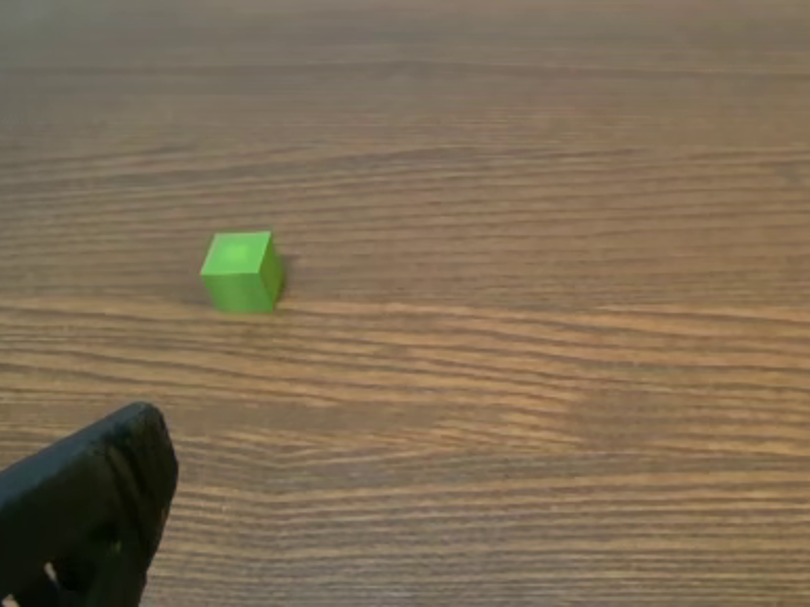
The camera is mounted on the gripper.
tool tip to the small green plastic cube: 24.1 centimetres
